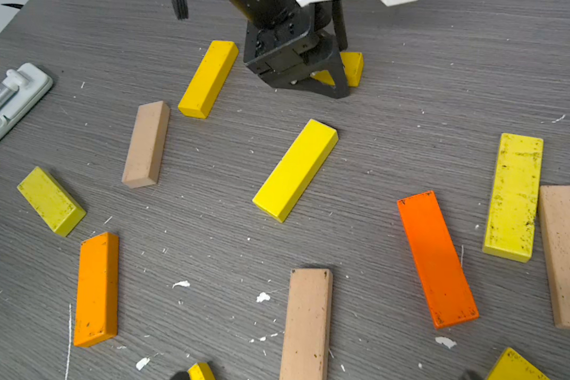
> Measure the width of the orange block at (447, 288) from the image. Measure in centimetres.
2.9 centimetres
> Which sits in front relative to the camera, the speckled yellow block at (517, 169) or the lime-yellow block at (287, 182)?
The speckled yellow block
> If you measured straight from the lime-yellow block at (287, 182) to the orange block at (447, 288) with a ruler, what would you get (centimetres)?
14.7 centimetres
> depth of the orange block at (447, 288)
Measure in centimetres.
23.7 centimetres
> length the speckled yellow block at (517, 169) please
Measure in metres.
0.089 metres
